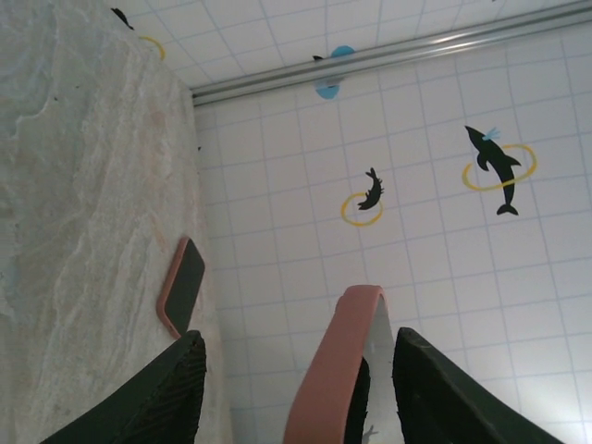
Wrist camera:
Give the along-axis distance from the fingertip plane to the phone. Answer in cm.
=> 32.9 cm.
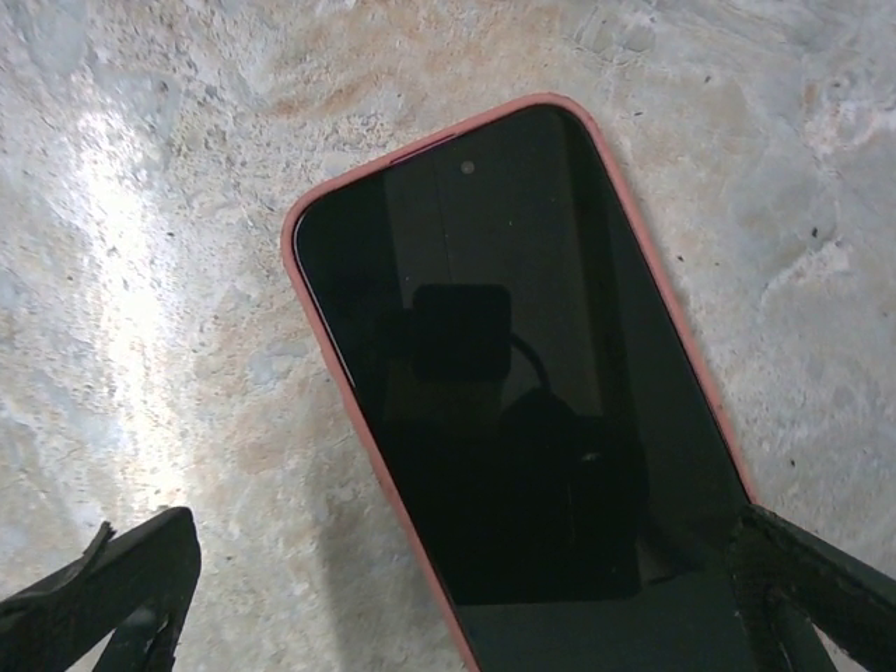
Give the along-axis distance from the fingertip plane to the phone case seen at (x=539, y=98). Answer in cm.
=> 5.8 cm.
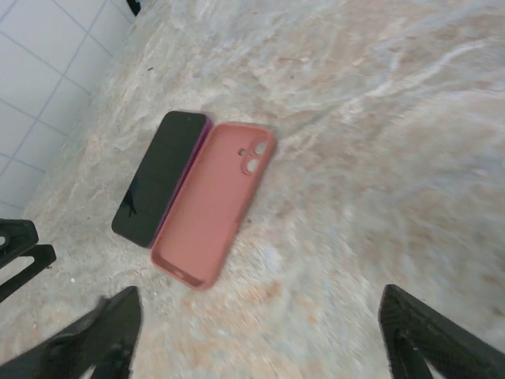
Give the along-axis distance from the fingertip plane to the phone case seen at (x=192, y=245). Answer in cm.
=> 15.3 cm.
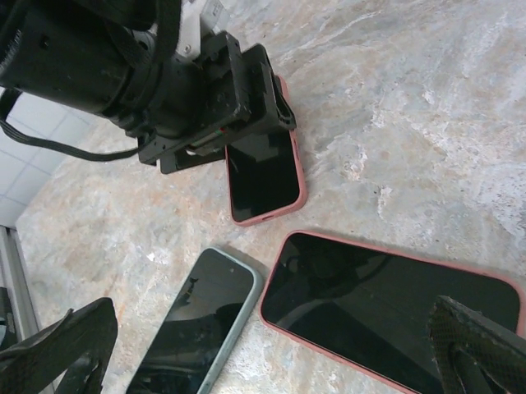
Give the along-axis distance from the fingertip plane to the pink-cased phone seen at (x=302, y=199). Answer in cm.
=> 16.5 cm.
